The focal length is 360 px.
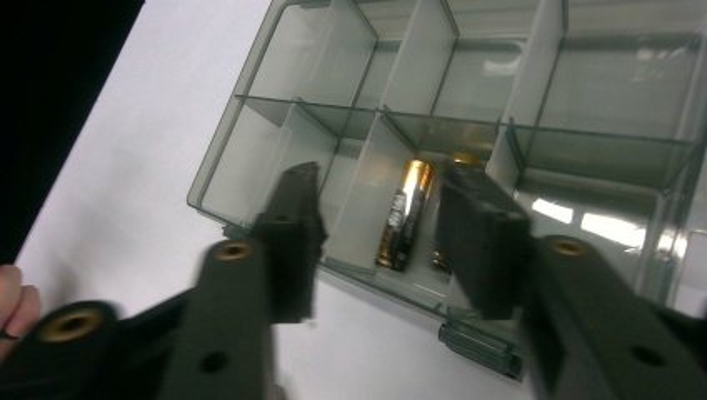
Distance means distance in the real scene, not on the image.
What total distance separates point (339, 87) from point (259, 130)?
68 mm

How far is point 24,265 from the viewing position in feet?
1.180

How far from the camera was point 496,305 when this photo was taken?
76 mm

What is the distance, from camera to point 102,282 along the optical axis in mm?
284

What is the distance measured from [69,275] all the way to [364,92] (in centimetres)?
30.3

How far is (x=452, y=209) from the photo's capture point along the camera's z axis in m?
0.089

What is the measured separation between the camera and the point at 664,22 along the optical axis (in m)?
0.138

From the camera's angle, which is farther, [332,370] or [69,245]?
[69,245]

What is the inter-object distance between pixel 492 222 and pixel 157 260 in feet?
0.822

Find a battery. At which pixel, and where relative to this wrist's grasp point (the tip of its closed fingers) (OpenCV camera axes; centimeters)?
(402,215), offset (1.3, 0.1, 4.7)

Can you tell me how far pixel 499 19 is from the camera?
17.4cm

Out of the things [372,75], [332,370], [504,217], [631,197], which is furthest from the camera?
[372,75]

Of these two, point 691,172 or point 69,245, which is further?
point 69,245

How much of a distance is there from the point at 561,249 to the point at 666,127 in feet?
0.318

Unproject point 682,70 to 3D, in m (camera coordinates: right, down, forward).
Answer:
(0.120, -0.047, 0.131)

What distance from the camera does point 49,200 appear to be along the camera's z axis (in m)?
0.378

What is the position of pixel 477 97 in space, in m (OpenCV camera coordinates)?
(0.058, -0.048, 0.169)

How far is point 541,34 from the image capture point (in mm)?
126
